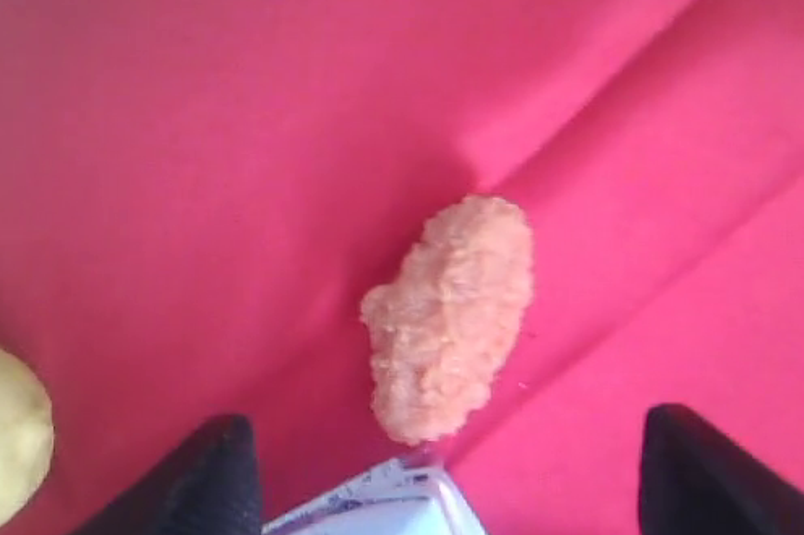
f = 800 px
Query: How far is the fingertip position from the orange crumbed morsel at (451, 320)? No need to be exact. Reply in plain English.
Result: Straight-line range from the fingertips to the orange crumbed morsel at (451, 320): 4 inches.
